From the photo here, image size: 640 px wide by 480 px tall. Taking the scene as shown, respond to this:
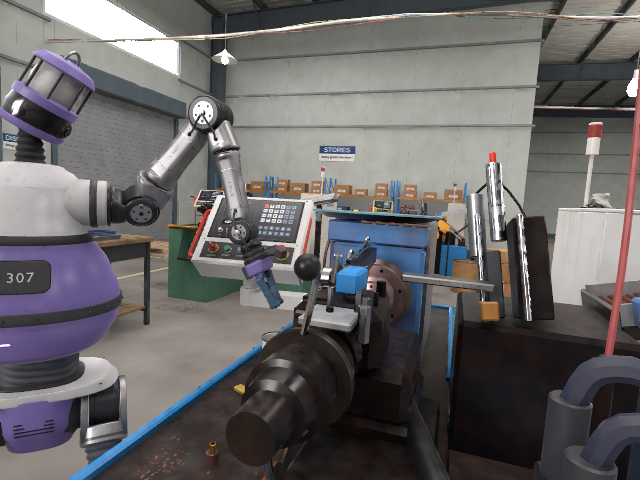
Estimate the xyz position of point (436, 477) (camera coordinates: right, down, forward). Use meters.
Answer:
(0.161, 0.329, 0.545)

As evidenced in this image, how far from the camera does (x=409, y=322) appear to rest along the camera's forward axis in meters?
1.037

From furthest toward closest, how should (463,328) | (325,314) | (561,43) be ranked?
(561,43), (463,328), (325,314)

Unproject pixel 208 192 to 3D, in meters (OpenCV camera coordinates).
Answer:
(-1.600, -0.682, 5.649)

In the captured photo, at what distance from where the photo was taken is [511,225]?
0.791 m

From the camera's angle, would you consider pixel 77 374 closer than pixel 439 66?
Yes

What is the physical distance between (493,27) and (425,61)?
1635 millimetres

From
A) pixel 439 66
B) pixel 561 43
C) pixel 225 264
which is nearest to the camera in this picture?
pixel 225 264

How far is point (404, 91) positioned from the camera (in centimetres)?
988.6

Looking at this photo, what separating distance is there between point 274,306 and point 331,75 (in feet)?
34.507

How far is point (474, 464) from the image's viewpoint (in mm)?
712

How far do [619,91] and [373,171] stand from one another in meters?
13.598

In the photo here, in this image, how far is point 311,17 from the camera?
10301 mm

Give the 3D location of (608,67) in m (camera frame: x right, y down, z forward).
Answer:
(9.693, -5.796, 13.223)

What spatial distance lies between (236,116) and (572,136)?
16328 millimetres

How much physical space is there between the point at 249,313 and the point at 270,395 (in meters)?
3.877

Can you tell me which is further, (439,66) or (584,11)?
(584,11)

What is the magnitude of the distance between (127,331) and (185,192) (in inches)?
308.62

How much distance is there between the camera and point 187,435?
74.9 centimetres

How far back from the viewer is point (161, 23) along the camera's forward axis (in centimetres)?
937.8

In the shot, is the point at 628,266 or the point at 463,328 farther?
the point at 628,266

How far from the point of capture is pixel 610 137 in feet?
60.227

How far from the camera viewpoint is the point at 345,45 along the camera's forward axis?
1032.8 centimetres
